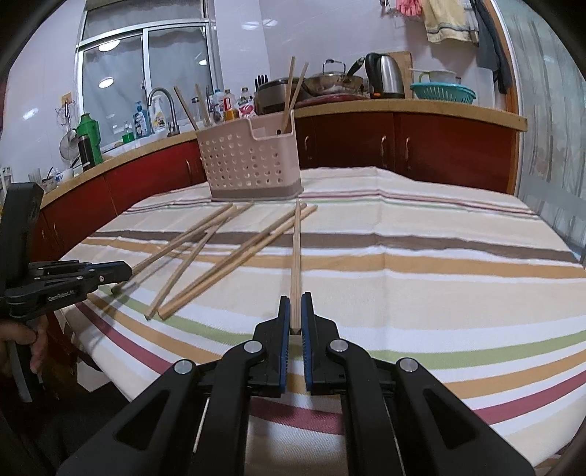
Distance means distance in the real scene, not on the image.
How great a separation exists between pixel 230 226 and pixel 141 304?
162mm

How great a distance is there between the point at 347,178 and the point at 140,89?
5.503 ft

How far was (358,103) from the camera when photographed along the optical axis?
605 mm

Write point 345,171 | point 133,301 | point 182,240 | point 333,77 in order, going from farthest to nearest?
point 333,77, point 345,171, point 182,240, point 133,301

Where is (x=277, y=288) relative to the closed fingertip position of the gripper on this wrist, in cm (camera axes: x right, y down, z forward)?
(-1.5, -0.3, 5.2)

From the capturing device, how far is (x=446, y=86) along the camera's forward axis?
0.529m

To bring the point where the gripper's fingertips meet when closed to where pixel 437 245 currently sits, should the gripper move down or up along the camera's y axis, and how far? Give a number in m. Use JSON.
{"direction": "up", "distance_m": 0.038}

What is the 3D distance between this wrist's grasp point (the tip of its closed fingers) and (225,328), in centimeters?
5.9

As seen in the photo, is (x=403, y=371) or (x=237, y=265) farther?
(x=237, y=265)

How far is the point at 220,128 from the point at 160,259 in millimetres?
234

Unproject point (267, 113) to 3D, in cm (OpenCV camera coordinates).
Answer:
(-15.5, -76.7, 111.7)

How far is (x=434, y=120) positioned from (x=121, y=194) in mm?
1130

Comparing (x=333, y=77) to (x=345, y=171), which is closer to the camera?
(x=345, y=171)

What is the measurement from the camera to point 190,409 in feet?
0.175

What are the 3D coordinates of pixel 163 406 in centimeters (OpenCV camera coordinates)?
(-4.3, 5.3, 5.1)

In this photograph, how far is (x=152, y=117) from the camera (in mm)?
1095

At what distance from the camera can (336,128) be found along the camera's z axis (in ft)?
2.383

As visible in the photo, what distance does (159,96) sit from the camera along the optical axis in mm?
1062

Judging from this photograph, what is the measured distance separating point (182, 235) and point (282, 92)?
42.91 inches

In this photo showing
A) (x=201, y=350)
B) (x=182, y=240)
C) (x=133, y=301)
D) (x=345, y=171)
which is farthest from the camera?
(x=345, y=171)

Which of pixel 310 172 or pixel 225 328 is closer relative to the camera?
pixel 225 328

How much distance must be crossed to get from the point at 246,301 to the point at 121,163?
2.899 ft

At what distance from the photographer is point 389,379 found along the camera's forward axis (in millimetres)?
66

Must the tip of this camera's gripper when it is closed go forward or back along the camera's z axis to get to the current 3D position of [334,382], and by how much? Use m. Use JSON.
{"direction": "back", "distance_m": 0.063}

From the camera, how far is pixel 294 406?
9.6 cm

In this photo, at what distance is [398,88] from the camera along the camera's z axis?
24.95 inches

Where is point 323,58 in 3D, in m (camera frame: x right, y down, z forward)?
(0.194, -1.266, 1.098)
